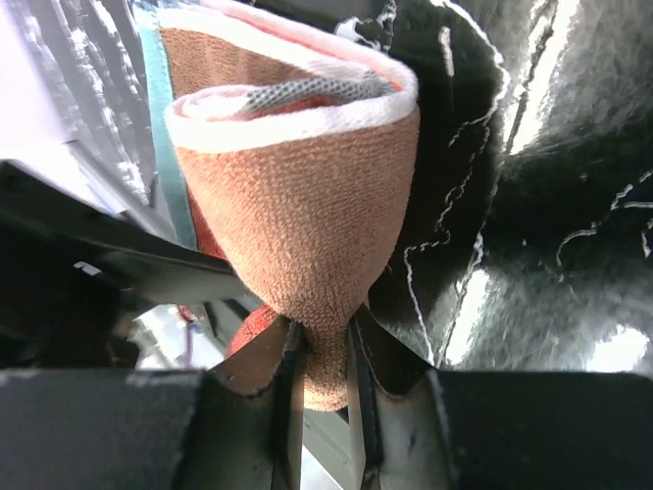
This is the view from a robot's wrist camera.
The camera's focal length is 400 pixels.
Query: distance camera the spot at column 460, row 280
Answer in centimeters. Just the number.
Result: 13.3
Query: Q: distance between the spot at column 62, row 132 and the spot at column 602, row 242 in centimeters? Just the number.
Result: 68.9
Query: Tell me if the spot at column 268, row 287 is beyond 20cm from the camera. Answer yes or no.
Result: No
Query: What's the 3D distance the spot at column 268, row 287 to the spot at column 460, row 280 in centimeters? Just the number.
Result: 6.5
